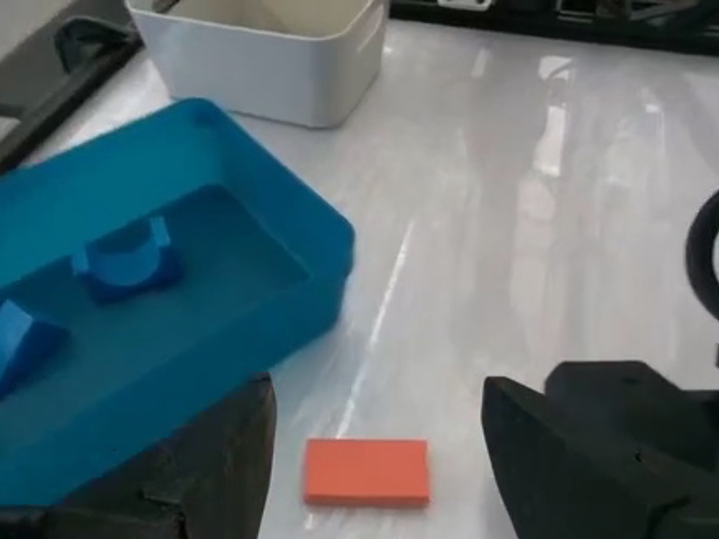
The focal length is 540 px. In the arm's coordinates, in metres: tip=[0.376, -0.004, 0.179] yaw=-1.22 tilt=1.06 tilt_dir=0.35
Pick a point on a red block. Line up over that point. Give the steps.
Red block: pixel (366, 471)
Where the gripper would land: below the picture
Gap right in the picture ≈ 0.005 m
Gap up in the picture ≈ 0.052 m
Picture right, in the arm's axes = (cos(yaw), sin(yaw)) = (cos(-1.22), sin(-1.22)) = (0.344, -0.939)
Picture up, in the arm's axes = (-sin(yaw), cos(yaw)) = (0.939, 0.344)
Move = gap right × picture right + gap up × picture up = 0.005 × (0.344, -0.939) + 0.052 × (0.939, 0.344) = (0.051, 0.013) m
Target = tip + move = (0.376, -0.004) + (0.051, 0.013) = (0.427, 0.009) m
Length of the move = √(0.051² + 0.013²) = 0.053 m
Lined up to begin with (within 0.02 m)? 0.053 ≥ 0.02, so no
